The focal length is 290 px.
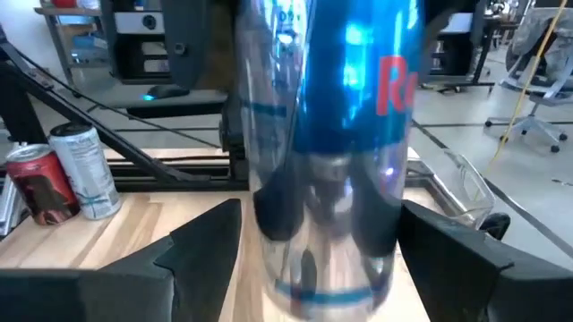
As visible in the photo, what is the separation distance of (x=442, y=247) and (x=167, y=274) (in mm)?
69

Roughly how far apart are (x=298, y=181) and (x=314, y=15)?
4.1 centimetres

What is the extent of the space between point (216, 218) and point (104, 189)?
0.474 m

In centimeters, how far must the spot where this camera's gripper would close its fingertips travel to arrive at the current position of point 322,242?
2.5

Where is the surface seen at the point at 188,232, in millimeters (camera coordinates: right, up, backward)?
(-27, -18, -76)

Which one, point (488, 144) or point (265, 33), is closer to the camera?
point (265, 33)

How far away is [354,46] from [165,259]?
64mm

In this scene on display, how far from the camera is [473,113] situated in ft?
11.138

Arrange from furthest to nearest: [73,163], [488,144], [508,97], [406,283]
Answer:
1. [508,97]
2. [488,144]
3. [73,163]
4. [406,283]

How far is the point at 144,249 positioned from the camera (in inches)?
2.63

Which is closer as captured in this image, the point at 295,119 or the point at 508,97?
the point at 295,119

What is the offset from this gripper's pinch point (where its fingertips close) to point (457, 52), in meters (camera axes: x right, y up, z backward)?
(0.078, 0.078, -0.044)

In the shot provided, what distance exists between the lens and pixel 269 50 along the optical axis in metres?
0.072

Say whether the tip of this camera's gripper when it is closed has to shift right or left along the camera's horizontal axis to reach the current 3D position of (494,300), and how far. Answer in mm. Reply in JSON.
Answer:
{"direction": "right", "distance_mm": 33}

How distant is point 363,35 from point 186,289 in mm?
72

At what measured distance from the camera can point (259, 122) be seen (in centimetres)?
8.0

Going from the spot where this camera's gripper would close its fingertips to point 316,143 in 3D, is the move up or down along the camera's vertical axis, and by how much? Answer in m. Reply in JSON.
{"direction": "up", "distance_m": 0.024}

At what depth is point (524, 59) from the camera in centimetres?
257.1

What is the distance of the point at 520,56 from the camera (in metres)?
2.580

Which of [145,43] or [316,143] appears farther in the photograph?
[145,43]

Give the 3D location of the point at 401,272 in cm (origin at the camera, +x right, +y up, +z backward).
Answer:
(15.5, -15.4, -40.5)

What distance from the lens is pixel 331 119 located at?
73 millimetres

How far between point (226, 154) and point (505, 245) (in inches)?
24.30

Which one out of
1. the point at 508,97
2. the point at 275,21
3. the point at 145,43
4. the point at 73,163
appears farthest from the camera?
the point at 508,97

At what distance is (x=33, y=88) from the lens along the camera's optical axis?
44.5 centimetres

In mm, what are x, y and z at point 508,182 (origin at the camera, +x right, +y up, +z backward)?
(1655, -144, -2180)

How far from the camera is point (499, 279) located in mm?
60
